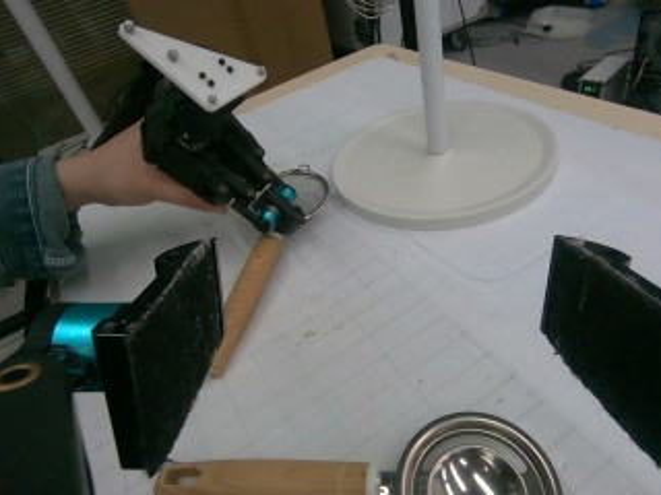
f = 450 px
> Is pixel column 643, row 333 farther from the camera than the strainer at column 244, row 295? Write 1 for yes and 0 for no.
0
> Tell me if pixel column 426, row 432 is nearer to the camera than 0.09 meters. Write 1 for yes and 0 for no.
0
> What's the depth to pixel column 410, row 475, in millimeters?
212
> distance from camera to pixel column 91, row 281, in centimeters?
41.5
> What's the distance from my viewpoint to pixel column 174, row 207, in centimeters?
48.1
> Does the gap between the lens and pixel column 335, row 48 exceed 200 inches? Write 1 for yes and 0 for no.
0
